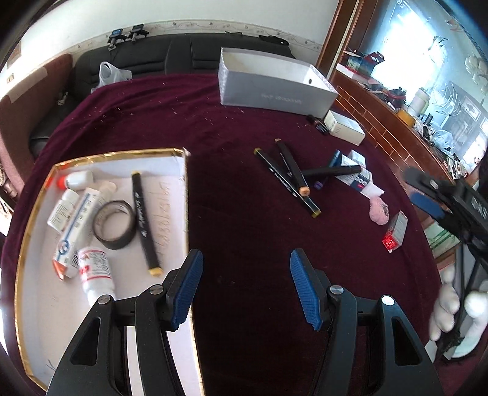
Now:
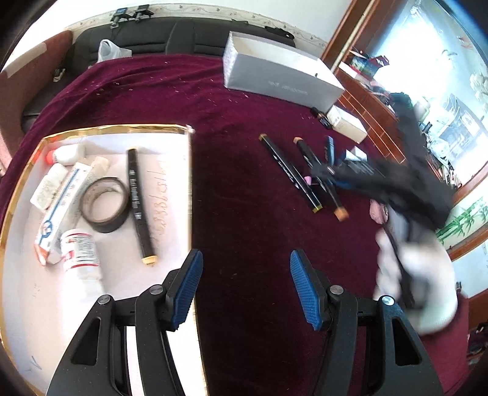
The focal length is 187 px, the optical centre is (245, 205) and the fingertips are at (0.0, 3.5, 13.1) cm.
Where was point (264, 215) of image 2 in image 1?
[262, 226]
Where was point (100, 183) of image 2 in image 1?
[109, 206]
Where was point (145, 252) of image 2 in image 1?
[151, 265]
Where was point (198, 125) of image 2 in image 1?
[196, 145]
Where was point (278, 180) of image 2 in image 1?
[275, 191]
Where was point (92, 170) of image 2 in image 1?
[101, 194]
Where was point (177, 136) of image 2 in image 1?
[176, 158]
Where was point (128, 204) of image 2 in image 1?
[135, 224]
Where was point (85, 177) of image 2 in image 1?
[96, 201]
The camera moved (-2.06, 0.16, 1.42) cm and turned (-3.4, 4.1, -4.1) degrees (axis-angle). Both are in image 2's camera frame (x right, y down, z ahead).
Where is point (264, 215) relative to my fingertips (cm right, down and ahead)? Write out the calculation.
Same point in image 1: (262, 226)
Lens distortion: small
Corrected for the turn = (262, 226) rotated by (3.4, -4.1, 4.1) degrees = (247, 215)
Disparity in x = 247 - 264 = -17 px
Pixels from centre = 247 - 245 = 2 px
Depth = (focal length * move right - pixels from centre * move ahead) / disparity = (187 * (-2.06) - 2 * 1.42) / (-17) = (-385.22 - 2.84) / (-17) = -388.06 / (-17) = 22.8 cm
Right of the camera = (x - centre x) * depth / focal length = (264 - 245) * 22.8 / 187 = 2.3 cm
Down from the camera = (y - centre y) * depth / focal length = (215 - 205) * 22.8 / 187 = 1.2 cm
Offset = (right, down, depth) - fingertips = (2.3, 1.2, 22.8) - (0.0, 3.5, 13.1) = (2.3, -2.3, 9.7) cm
Between the fingers? no
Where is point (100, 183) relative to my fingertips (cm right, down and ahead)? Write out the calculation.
Same point in image 1: (109, 206)
Lens distortion: too large to triangulate
Depth by eye ~ 15.5 cm
Right of the camera ~ -15.5 cm
Down from the camera ~ -2.4 cm
Offset = (right, down, depth) - fingertips = (-15.5, -2.4, 15.5) - (0.0, 3.5, 13.1) = (-15.5, -5.9, 2.4) cm
Between the fingers? no
